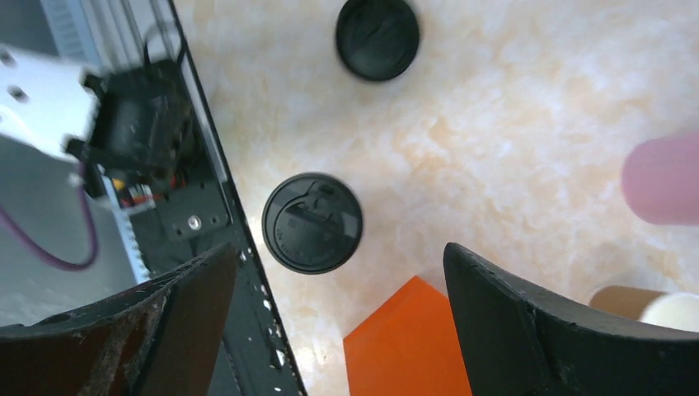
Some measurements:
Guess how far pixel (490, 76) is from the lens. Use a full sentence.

The estimated depth of pixel (490, 76) from the camera is 42 cm.

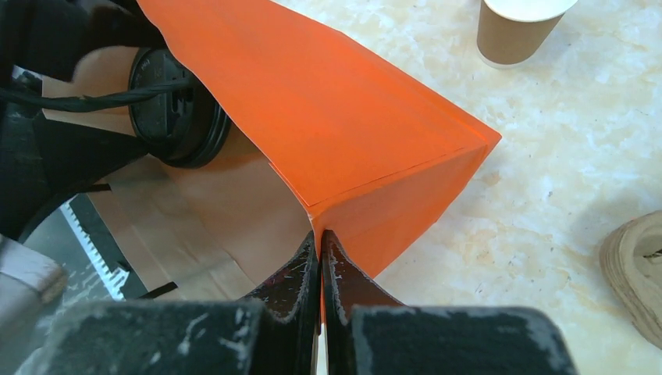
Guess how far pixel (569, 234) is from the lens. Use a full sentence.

The estimated depth of pixel (569, 234) from the camera is 33 cm.

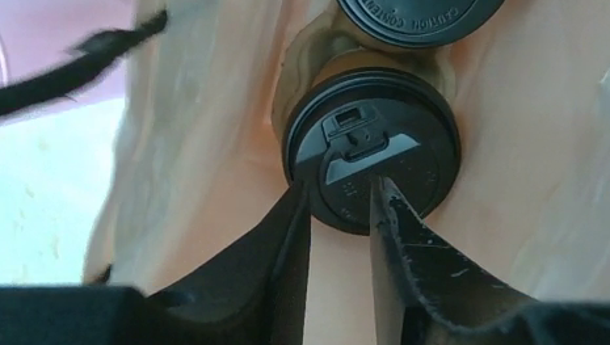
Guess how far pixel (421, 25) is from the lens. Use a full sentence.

The estimated depth of pixel (421, 25) from the camera is 22 cm.

